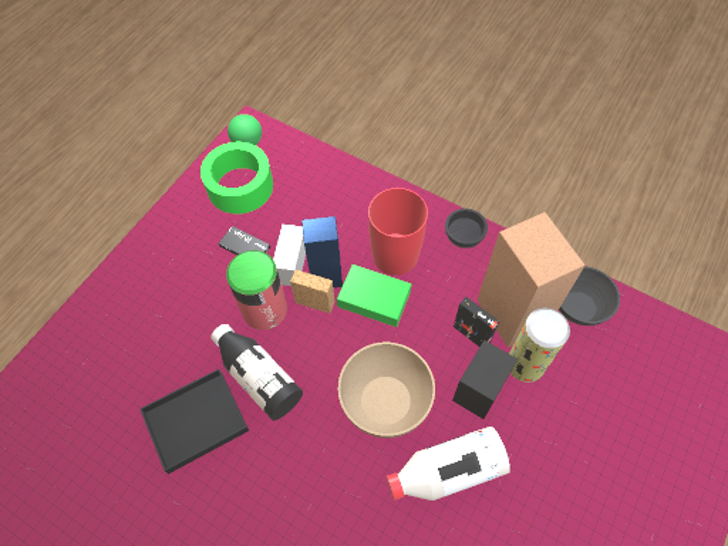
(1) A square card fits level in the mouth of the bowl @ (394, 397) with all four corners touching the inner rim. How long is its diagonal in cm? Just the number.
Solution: 11.8
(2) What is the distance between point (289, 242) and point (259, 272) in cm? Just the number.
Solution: 11.4
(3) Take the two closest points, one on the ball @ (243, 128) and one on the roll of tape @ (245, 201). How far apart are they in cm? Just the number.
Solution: 1.0
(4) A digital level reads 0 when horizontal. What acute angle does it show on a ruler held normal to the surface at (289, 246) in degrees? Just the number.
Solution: 90
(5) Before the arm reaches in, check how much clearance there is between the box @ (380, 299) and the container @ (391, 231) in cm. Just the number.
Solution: 1.3
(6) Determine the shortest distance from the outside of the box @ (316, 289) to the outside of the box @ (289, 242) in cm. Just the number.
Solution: 0.8
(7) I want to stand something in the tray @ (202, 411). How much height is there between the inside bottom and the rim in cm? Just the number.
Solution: 1.7
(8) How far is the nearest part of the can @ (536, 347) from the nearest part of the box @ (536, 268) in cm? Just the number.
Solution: 0.6
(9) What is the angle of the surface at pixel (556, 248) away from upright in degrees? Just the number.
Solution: 90
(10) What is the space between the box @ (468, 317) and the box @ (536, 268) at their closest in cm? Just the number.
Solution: 1.9
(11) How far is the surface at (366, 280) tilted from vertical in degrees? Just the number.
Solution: 90
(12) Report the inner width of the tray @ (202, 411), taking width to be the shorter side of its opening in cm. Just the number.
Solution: 8.9
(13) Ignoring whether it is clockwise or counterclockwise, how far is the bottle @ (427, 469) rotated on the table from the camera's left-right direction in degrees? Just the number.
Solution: 19
